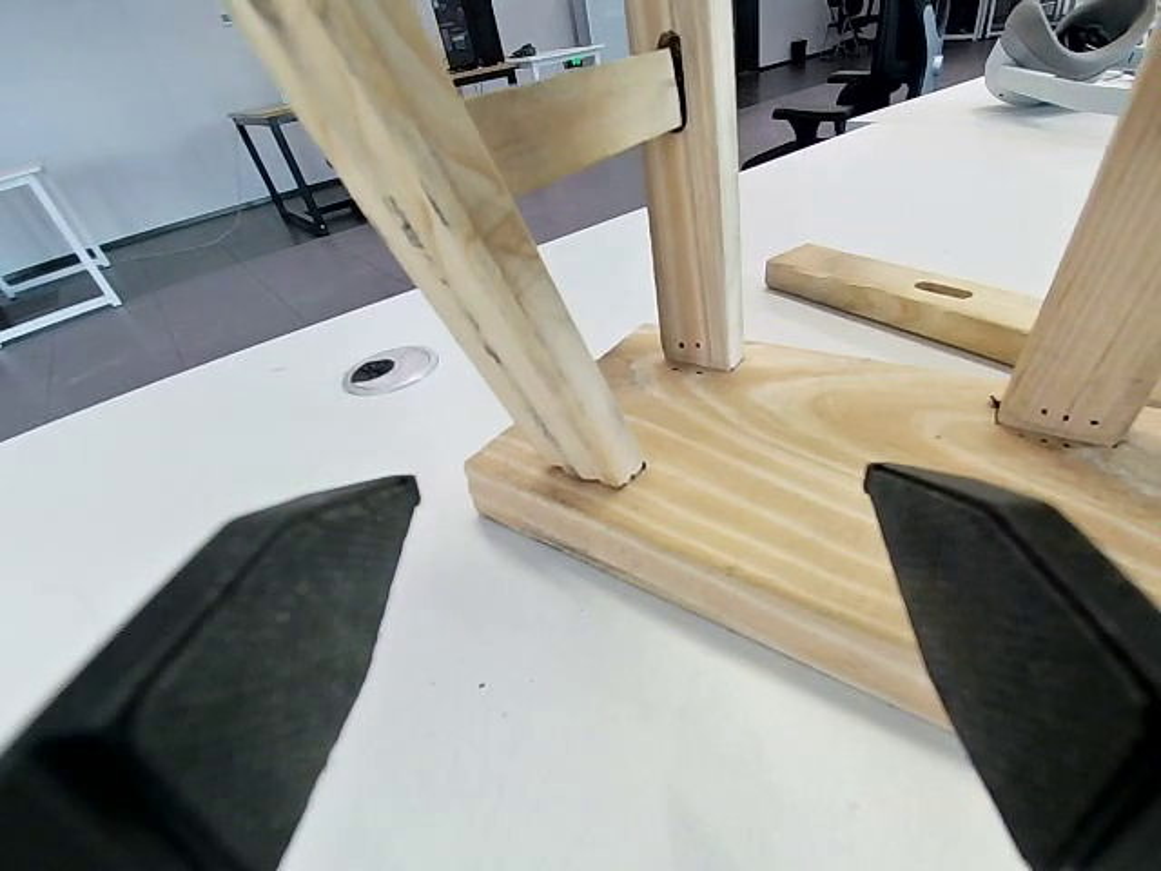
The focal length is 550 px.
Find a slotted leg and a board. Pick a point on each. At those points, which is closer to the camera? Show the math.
Slotted leg: at (365, 80), depth ≈ 11.1 cm
Board: at (744, 525), depth ≈ 18.2 cm
Compare the depths: 11.1 < 18.2
Answer: slotted leg
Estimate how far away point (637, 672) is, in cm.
18.0
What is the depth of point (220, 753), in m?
0.054
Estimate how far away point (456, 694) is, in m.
0.183
